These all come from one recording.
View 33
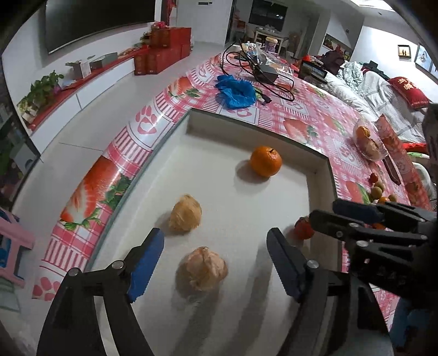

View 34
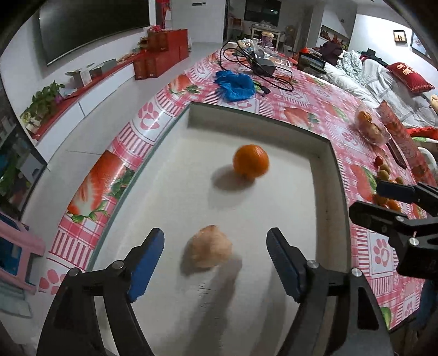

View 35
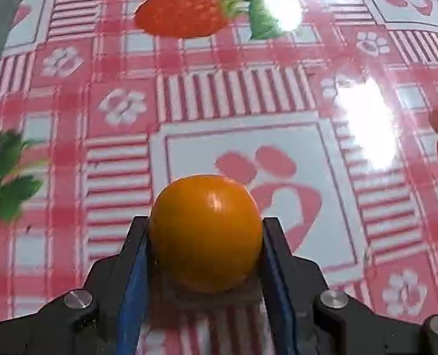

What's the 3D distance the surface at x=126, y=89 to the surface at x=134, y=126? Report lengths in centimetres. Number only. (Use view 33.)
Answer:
164.9
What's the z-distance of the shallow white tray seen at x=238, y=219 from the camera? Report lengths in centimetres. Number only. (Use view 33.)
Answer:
16.3
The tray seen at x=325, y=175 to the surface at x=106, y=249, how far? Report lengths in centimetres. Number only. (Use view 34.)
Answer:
25.2
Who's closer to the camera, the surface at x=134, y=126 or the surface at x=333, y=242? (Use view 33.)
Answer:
surface at x=333, y=242
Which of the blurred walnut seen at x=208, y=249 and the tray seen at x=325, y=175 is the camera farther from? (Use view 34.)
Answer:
tray
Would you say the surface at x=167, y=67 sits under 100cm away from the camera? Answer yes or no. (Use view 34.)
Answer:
No
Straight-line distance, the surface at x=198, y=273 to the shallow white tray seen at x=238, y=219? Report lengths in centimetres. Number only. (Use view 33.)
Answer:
7.0
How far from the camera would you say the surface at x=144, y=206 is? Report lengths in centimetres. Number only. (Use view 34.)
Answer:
15.5
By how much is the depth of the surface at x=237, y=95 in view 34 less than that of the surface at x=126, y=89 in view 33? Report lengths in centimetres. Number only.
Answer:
103.0
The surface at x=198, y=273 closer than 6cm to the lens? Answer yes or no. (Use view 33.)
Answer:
No
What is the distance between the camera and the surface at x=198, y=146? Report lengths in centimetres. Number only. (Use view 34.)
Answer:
20.6
